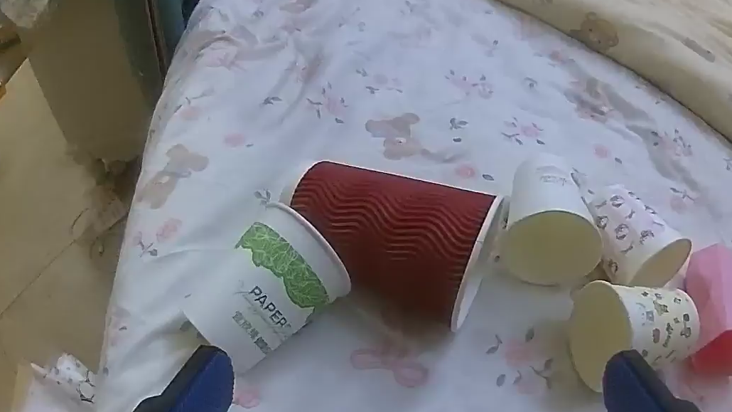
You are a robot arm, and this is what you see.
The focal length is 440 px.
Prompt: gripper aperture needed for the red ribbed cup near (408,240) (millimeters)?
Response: I'd put it at 69 millimeters.

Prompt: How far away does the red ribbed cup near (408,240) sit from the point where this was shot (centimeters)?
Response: The red ribbed cup near (408,240) sits about 23.5 centimeters away.

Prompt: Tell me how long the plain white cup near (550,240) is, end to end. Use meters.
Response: 0.095 meters or so.

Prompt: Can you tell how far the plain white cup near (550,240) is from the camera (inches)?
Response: Its depth is about 11.0 inches.

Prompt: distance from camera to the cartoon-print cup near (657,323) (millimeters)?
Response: 229 millimeters, roughly.

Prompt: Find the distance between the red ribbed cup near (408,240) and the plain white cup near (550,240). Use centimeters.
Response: Roughly 10.3 centimeters in a straight line.

